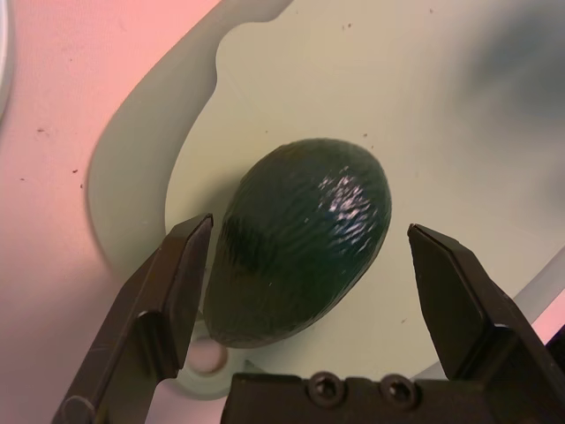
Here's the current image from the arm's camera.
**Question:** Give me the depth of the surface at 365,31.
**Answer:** 0.18m

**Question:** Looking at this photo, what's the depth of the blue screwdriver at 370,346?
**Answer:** not in this picture

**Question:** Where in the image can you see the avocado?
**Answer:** 300,238

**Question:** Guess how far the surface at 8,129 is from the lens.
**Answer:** 0.17m

